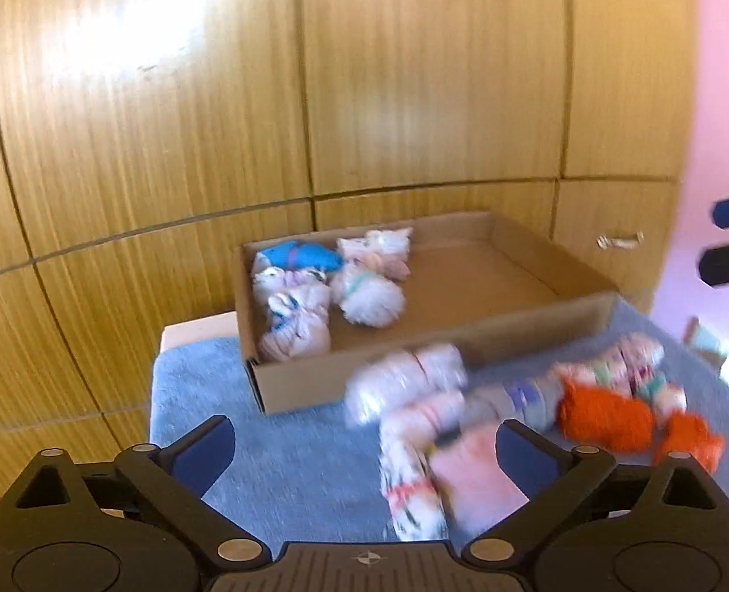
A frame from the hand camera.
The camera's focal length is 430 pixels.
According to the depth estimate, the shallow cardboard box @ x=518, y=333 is 12.7 inches from the camera.
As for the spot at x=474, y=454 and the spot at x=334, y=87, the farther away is the spot at x=334, y=87.
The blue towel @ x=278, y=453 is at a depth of 10.6 inches.
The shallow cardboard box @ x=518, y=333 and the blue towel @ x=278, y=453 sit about 8.0 inches from each other.
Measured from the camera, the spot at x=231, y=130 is 15.6 inches away.
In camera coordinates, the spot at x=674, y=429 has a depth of 8.8 inches.
